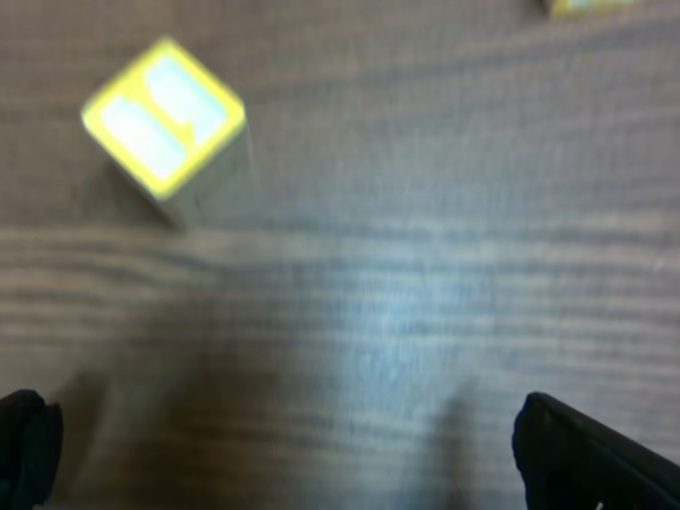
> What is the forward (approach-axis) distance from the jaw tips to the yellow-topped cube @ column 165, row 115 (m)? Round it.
0.04 metres
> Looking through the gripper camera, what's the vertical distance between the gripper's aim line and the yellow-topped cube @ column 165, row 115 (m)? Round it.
Up: 0.05 metres
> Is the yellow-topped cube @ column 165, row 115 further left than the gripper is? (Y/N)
Y
